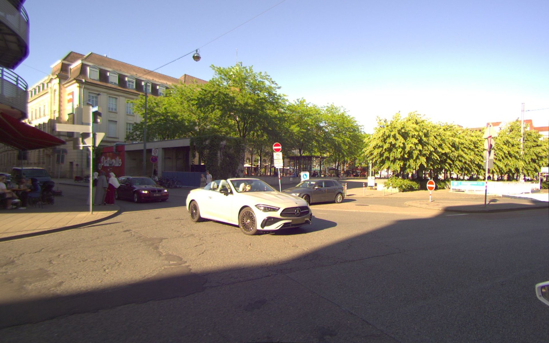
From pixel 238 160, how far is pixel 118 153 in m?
20.2

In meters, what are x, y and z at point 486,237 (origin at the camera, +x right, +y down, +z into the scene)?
(5.06, 1.49, 6.79)

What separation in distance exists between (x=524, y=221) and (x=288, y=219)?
830 cm

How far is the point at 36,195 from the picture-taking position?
450 inches

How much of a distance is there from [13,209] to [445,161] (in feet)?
123

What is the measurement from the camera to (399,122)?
80.9ft

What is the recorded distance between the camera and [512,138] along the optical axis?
36.4 meters

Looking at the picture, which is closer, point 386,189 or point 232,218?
point 232,218

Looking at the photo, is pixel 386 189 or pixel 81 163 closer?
pixel 386 189

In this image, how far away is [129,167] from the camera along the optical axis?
126 feet

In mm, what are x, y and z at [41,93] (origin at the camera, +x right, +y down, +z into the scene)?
(-50459, -16462, 60332)

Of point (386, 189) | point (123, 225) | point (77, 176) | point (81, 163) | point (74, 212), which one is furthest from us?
point (81, 163)

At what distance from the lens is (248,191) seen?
298 inches

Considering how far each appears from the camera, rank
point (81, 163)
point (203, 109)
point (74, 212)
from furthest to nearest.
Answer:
point (81, 163), point (203, 109), point (74, 212)

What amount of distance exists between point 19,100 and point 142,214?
712 centimetres

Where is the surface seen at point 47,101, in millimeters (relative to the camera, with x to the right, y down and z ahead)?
(-46073, -13922, 56518)

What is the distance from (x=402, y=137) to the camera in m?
25.7

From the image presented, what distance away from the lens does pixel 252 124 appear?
29.7m

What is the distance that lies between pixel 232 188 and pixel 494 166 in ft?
131

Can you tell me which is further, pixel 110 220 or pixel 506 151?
pixel 506 151

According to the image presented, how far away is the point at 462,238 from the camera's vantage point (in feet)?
21.7

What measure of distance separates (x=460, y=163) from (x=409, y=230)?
32409 millimetres

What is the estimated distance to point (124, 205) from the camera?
45.8ft
